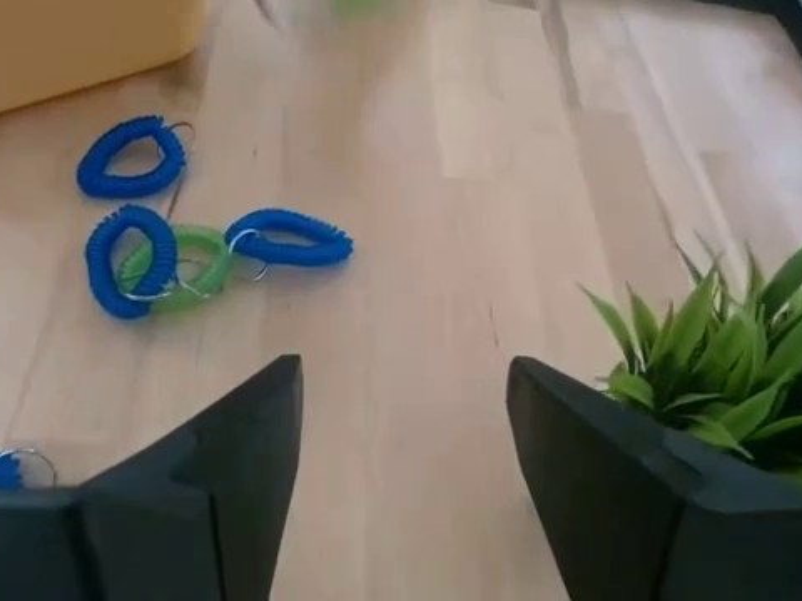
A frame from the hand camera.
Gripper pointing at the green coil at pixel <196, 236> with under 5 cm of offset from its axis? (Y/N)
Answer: N.
